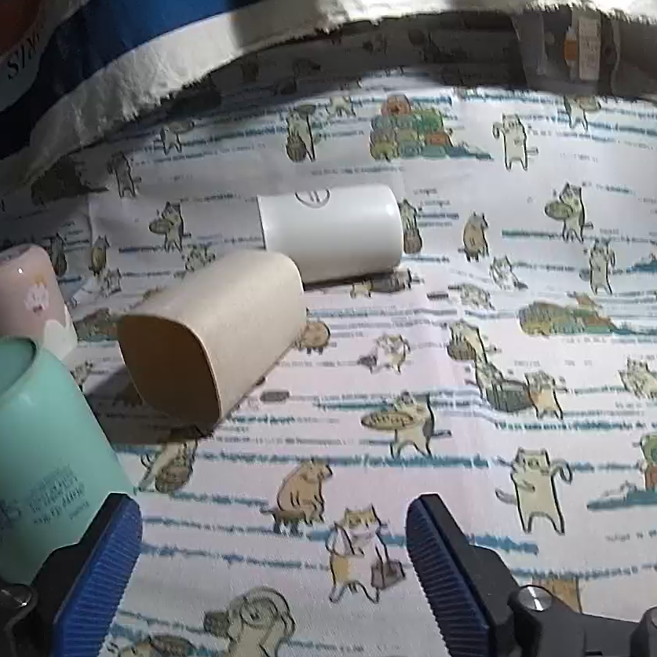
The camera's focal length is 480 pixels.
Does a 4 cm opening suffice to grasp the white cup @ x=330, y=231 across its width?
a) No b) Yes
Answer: a
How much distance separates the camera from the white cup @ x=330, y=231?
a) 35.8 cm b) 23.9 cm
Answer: a
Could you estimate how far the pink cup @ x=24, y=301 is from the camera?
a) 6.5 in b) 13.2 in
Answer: b
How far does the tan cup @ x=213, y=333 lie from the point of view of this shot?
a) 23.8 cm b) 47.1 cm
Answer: a
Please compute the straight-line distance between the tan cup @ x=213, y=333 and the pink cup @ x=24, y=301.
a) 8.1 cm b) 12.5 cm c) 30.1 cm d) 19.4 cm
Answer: d
